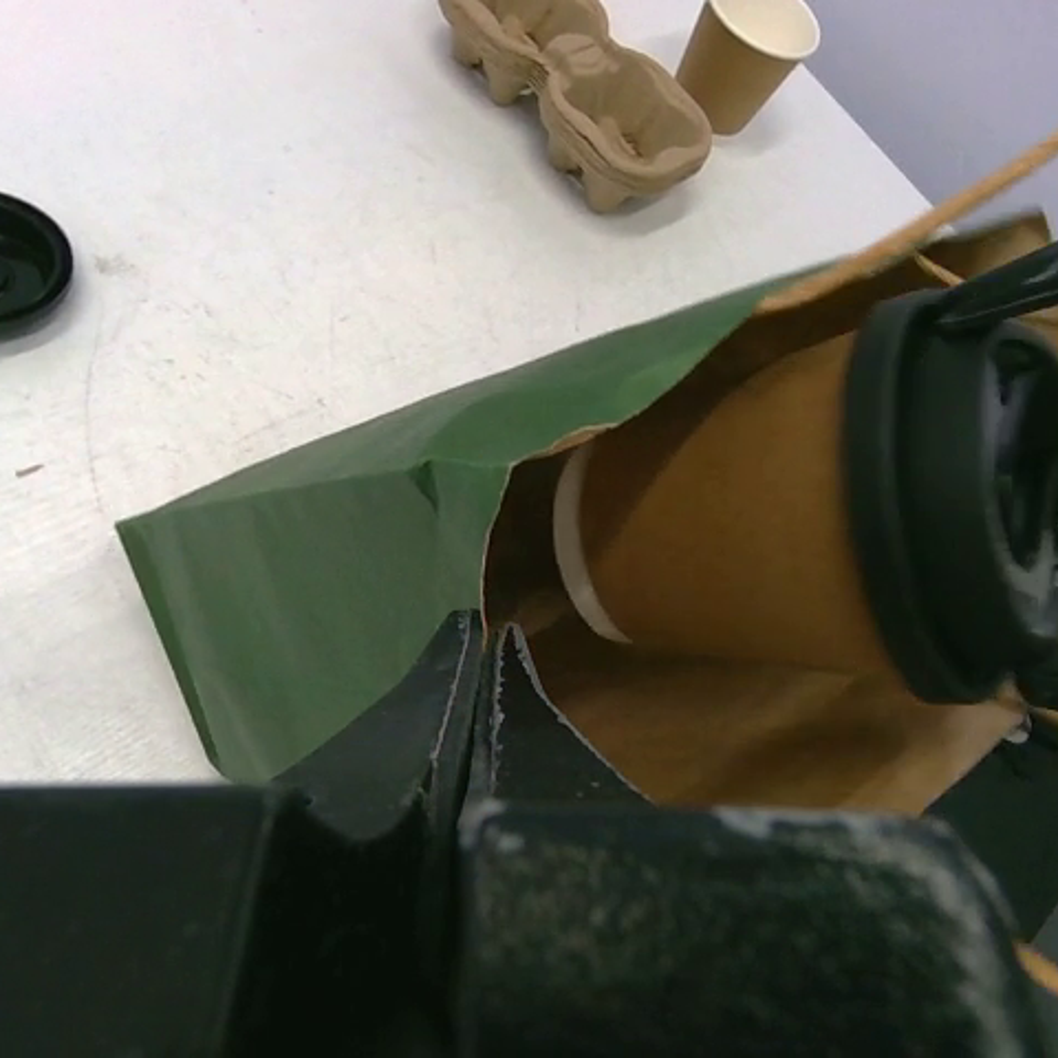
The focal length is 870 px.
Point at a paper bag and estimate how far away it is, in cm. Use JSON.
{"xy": [300, 578], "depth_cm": 21.7}
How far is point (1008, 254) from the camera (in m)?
0.204
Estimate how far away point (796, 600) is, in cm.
17.3
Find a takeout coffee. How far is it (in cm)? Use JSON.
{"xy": [862, 512], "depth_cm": 15.4}
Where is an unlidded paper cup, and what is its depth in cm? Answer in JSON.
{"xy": [746, 49], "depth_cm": 58.8}
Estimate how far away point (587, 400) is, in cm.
15.3
